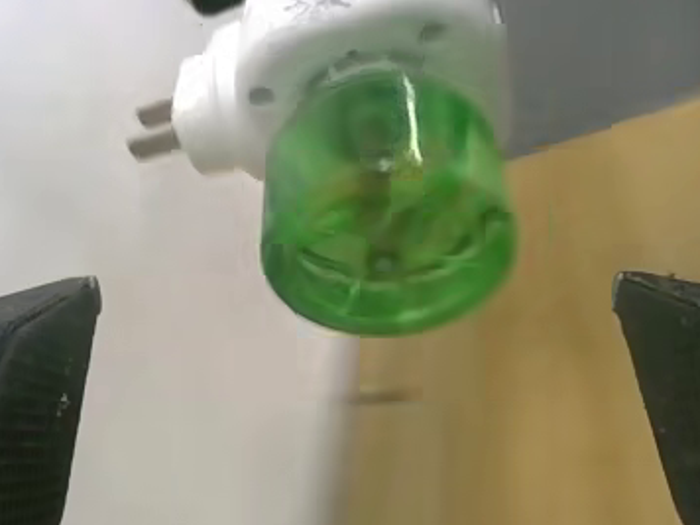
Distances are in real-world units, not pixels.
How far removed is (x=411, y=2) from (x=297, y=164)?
33mm

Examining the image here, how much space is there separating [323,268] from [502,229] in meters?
0.030

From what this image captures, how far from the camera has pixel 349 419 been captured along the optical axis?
49.2 cm

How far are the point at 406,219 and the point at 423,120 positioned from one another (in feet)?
0.051

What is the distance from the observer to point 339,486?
453 mm

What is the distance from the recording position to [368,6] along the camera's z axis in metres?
0.128

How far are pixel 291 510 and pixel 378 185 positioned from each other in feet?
1.224

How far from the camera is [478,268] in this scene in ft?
0.431

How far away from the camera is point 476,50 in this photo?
0.135m

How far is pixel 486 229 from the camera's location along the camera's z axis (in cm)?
12.7

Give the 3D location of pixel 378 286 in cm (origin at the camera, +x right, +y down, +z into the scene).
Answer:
(0.4, 0.4, 13.4)

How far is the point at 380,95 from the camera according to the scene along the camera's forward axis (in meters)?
0.126

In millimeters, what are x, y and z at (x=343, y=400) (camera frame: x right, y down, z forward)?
(-6, 88, 508)

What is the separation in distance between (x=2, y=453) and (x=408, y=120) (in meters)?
0.078

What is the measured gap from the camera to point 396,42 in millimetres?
131

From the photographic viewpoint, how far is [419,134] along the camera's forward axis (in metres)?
0.121

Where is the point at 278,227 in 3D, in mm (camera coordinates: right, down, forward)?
(-12, -6, 124)
